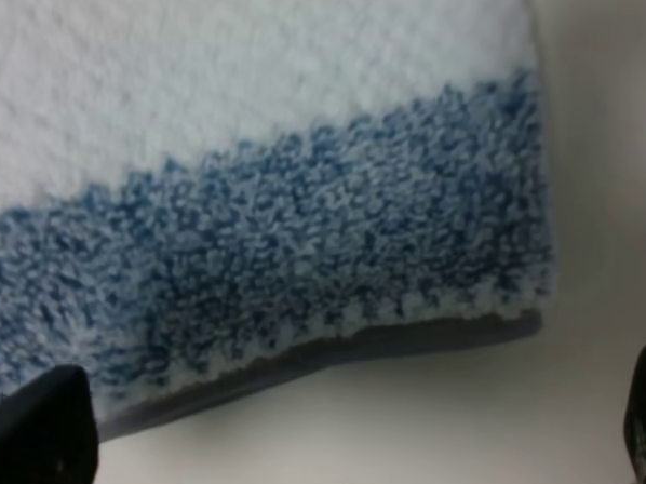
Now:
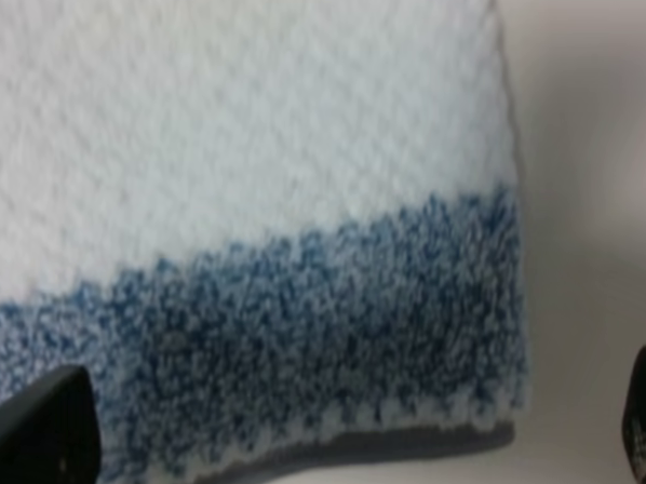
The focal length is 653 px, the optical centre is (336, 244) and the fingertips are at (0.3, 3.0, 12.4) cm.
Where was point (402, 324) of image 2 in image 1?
[421, 218]
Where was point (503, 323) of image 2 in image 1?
[527, 211]
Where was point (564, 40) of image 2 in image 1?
out of view
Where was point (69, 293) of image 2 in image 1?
[78, 196]
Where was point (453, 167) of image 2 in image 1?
[467, 53]
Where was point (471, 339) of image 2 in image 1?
[493, 229]
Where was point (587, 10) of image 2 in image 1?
out of view
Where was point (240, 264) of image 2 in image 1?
[249, 161]
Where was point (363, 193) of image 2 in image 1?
[374, 84]
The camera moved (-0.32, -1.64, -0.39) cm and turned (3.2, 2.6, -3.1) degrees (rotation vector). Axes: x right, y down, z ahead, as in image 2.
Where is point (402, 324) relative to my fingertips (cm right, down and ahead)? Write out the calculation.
Match in image 1: (421, 218)
Lens distortion: small
Without the rotation = (421, 218) rotated by (-3.2, -2.6, 3.1) degrees = (391, 258)
Disparity in y = 258 - 324 = -66 px
Pixels from centre = 258 - 244 = 14 px
Depth = (focal length * move down - pixels from centre * move ahead) / disparity = (653 * (-1.64) - 14 * (-0.39)) / (-66) = (-1070.92 - (-5.46)) / (-66) = -1065.46 / (-66) = 16.1 cm
Right of the camera = (x - centre x) * depth / focal length = (402 - 336) * 16.1 / 653 = 1.6 cm
Down from the camera = (y - centre y) * depth / focal length = (324 - 244) * 16.1 / 653 = 2.0 cm
From the fingertips = (right, down, depth) - fingertips = (1.6, 2.0, 16.1) - (0.3, 3.0, 12.4) = (1.3, -1.0, 3.7) cm
Between the fingers? no
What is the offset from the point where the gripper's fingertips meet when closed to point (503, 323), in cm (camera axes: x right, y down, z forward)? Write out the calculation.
Match in image 1: (527, 211)
Lens distortion: small
Without the rotation = (527, 211) rotated by (-3.2, -2.6, 3.1) degrees = (496, 257)
Disparity in y = 257 - 323 = -66 px
Pixels from centre = 257 - 244 = 13 px
Depth = (focal length * move down - pixels from centre * move ahead) / disparity = (653 * (-1.64) - 13 * (-0.39)) / (-66) = (-1070.92 - (-5.07)) / (-66) = -1065.85 / (-66) = 16.1 cm
Right of the camera = (x - centre x) * depth / focal length = (503 - 336) * 16.1 / 653 = 4.1 cm
Down from the camera = (y - centre y) * depth / focal length = (323 - 244) * 16.1 / 653 = 1.9 cm
From the fingertips = (right, down, depth) - fingertips = (4.1, 1.9, 16.1) - (0.3, 3.0, 12.4) = (3.8, -1.1, 3.7) cm
Between the fingers? no
